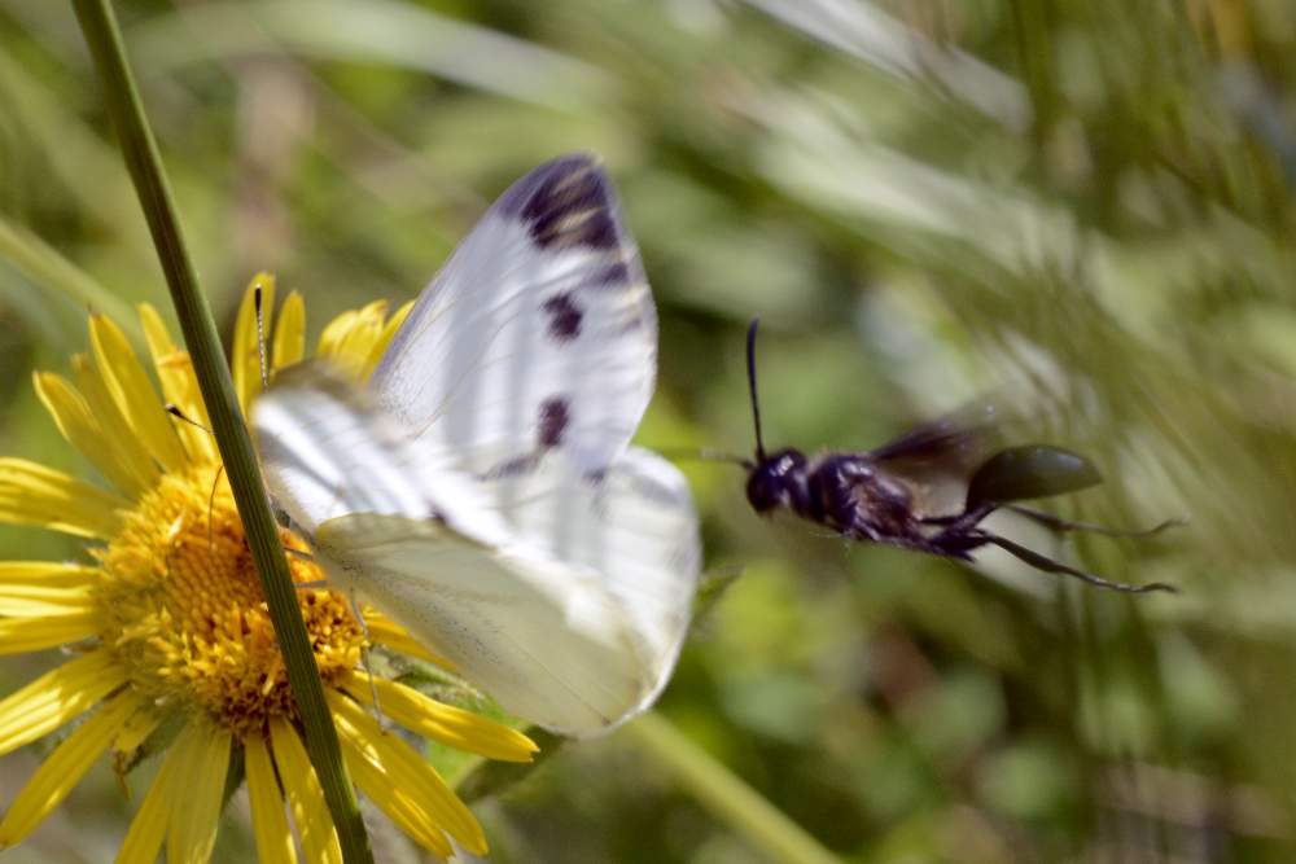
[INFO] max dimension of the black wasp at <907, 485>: 25 millimetres
